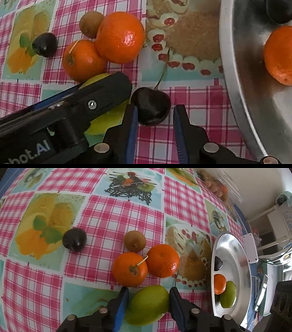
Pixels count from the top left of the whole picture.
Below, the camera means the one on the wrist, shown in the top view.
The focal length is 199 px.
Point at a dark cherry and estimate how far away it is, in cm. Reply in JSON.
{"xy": [150, 103], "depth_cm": 12.7}
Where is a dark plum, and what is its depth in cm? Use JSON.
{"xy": [281, 9], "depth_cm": 11.1}
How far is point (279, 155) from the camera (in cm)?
8.7
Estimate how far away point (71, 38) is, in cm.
20.1
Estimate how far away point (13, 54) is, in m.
0.247
